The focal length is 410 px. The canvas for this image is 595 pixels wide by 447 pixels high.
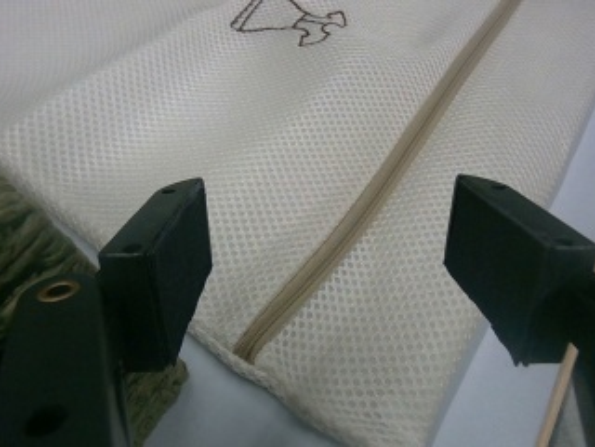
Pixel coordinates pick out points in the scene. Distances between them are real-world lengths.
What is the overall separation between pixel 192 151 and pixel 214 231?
5.0cm

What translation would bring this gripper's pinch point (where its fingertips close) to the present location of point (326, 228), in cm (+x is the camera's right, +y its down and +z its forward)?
(0.7, 0.7, 8.2)

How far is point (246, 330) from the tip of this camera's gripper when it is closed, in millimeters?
80

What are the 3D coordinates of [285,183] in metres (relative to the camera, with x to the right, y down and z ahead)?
(-0.006, -0.020, 0.202)

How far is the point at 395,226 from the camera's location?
192mm

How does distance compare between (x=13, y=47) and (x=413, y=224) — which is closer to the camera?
(x=413, y=224)

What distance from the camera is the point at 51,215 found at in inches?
7.50

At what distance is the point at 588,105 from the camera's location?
0.819ft

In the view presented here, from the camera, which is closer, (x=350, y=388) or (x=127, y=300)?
(x=127, y=300)

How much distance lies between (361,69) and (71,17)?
0.199 metres

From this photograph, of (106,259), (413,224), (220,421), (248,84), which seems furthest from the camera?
(248,84)

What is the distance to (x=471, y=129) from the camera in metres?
0.228

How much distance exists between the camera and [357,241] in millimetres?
187

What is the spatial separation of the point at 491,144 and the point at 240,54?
0.526 feet

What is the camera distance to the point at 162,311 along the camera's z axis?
7.3 centimetres

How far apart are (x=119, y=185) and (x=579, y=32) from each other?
335mm

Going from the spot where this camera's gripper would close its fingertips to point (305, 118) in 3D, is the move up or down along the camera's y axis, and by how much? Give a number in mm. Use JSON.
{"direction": "up", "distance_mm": 54}

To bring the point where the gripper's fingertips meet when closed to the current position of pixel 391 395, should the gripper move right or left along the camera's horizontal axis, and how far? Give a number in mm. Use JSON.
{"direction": "right", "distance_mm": 30}

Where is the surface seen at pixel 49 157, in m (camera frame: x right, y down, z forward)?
(-0.122, -0.032, 0.199)

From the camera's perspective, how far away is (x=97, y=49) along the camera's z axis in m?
0.255

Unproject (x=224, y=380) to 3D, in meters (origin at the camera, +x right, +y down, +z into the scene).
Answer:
(-0.028, 0.061, 0.157)

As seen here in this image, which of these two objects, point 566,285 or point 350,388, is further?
point 350,388

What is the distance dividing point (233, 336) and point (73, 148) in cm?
12.6

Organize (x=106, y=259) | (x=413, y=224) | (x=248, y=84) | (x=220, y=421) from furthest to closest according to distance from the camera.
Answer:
(x=248, y=84), (x=413, y=224), (x=220, y=421), (x=106, y=259)

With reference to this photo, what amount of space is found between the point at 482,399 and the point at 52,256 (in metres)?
0.158

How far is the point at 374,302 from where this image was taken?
17.4 cm

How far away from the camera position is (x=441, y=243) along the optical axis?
0.615 feet
